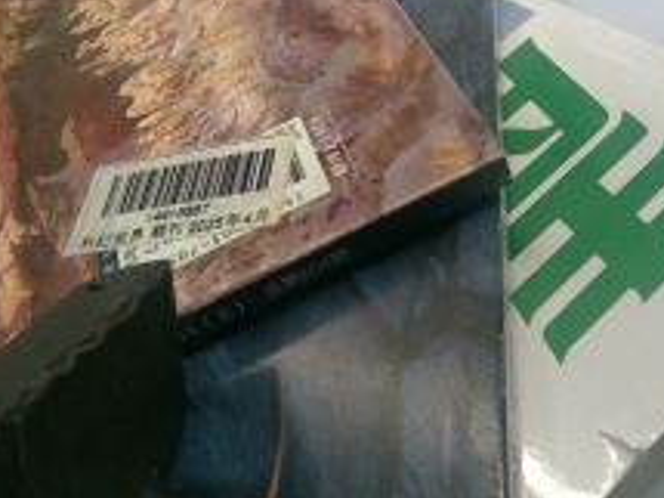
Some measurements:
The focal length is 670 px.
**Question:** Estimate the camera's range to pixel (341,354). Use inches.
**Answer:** 3.8 in.

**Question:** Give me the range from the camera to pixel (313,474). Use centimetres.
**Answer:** 8.9 cm.

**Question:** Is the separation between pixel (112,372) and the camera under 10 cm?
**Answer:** Yes.

